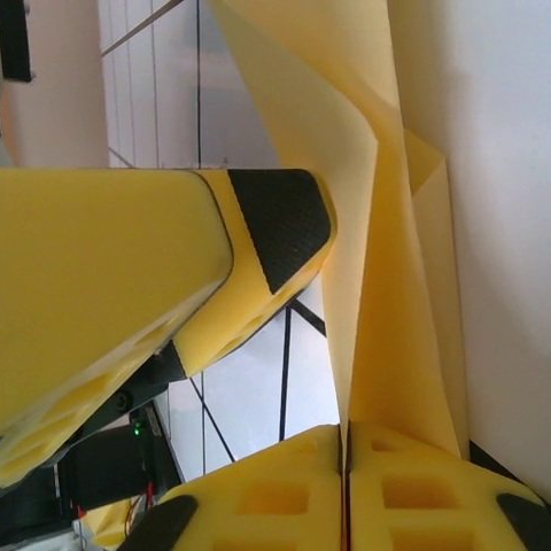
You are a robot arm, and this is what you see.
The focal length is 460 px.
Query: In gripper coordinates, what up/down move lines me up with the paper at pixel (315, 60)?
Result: up 7.1 centimeters
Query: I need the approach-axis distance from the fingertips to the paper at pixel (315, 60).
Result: 3.4 centimeters
